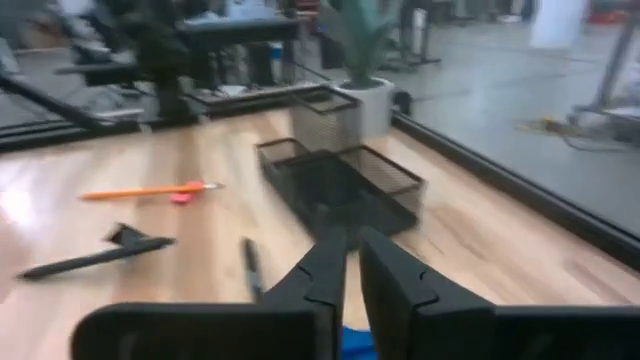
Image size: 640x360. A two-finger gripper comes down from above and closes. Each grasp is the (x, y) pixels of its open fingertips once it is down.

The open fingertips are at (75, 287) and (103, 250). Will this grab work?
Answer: Yes

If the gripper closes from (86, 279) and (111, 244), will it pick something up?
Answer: Yes

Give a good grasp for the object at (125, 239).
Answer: [[90, 277], [111, 246]]

